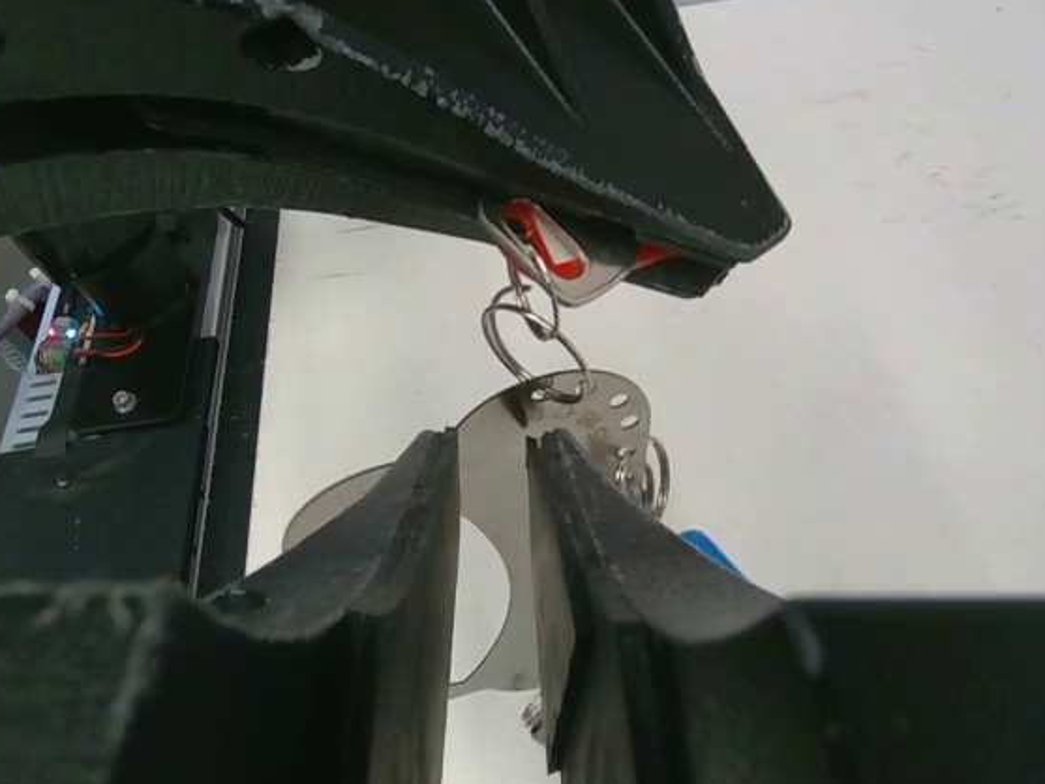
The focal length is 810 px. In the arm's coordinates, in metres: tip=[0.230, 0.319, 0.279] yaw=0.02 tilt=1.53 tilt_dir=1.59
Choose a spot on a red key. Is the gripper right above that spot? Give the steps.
Red key: at (539, 242)
Going straight down, the gripper lands at: (555, 743)
Gap right in the image ≈ 0.014 m
Gap up in the image ≈ 0.012 m
Image right, in the arm's axes = (cos(yaw), sin(yaw)) = (cos(0.02), sin(0.02)) = (1.000, 0.020)
Image up, in the arm's axes = (-sin(yaw), cos(yaw)) = (-0.020, 1.000)
Move = gap right × image right + gap up × image up = 0.014 × (1.000, 0.020) + 0.012 × (-0.020, 1.000) = (0.014, 0.012) m
Target = tip + move = (0.230, 0.319) + (0.014, 0.012) = (0.244, 0.331) m
Distance to move = √(0.014² + 0.012²) = 0.018 m
Lined up (within 0.02 m)? 0.018 < 0.02, so yes
